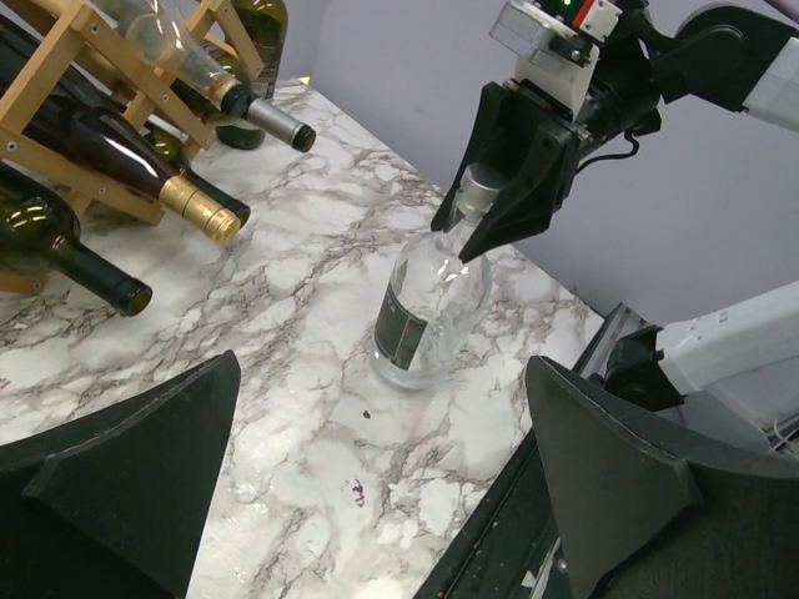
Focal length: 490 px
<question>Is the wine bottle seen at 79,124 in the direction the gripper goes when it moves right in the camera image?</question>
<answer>no</answer>
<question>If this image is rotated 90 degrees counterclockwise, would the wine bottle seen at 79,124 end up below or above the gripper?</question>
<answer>below</answer>
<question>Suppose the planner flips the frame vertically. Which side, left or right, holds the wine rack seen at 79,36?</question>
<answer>left</answer>
